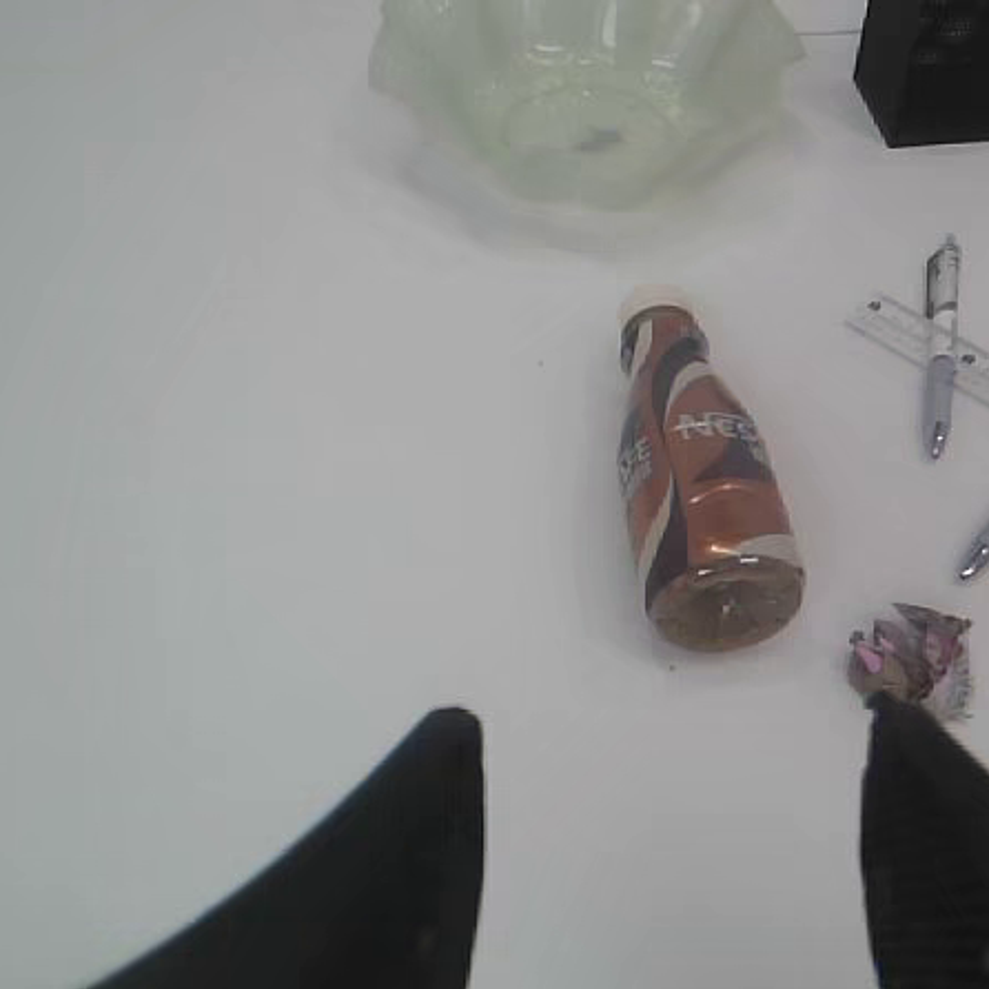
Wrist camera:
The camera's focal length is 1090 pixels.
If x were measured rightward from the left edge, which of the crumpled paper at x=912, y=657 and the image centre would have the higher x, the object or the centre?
the object
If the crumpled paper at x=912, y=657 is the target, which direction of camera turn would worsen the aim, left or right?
left
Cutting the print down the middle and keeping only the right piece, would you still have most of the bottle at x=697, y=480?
yes
